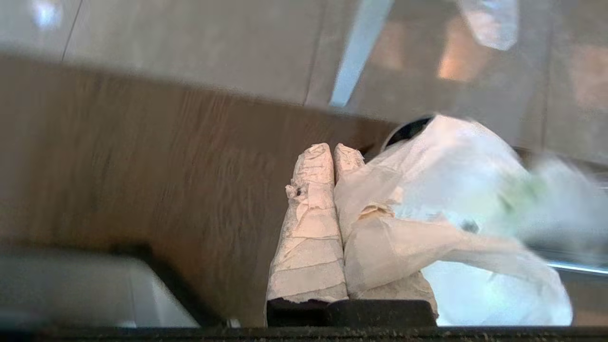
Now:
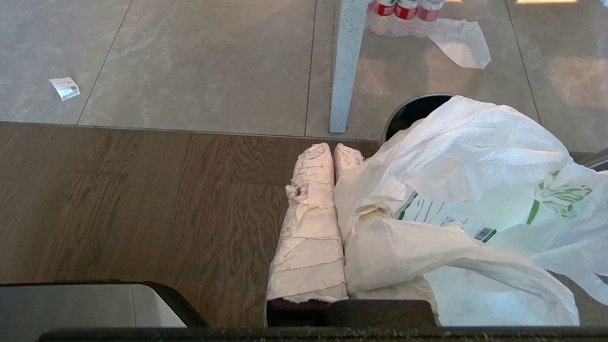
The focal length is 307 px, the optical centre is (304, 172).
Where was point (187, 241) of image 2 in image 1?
[179, 199]
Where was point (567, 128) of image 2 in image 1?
[568, 130]
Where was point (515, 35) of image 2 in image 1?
[551, 12]
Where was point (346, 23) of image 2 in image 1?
[364, 17]
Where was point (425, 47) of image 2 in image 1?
[449, 14]
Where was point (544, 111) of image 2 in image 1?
[551, 109]
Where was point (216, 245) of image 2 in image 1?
[207, 206]
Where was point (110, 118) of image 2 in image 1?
[99, 55]
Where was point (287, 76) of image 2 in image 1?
[294, 30]
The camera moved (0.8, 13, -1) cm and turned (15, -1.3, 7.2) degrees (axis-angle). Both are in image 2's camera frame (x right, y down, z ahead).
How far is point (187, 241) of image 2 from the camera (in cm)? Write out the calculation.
Match in image 1: (179, 199)
Lens distortion: small
Without the rotation = (179, 199) rotated by (-15, 1.3, -7.2) degrees = (189, 299)
Disparity in y = 299 - 241 = 58 px
Pixels from centre = 299 - 172 = 127 px
Depth = (focal length · move down - pixels from centre · move ahead) / disparity = (307 · 13 - 127 · (-1)) / 58 = (3991 - (-127)) / 58 = 4118 / 58 = 71.0 cm
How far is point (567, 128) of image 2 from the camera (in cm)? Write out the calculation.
Match in image 1: (568, 130)
Lens distortion: small
Without the rotation = (568, 130) rotated by (-15, 1.3, -7.2) degrees = (574, 177)
Disparity in y = 177 - 128 = 49 px
Pixels from centre = 177 - 172 = 5 px
Depth = (focal length · move down - pixels from centre · move ahead) / disparity = (307 · 13 - 5 · (-1)) / 49 = (3991 - (-5)) / 49 = 3996 / 49 = 81.6 cm
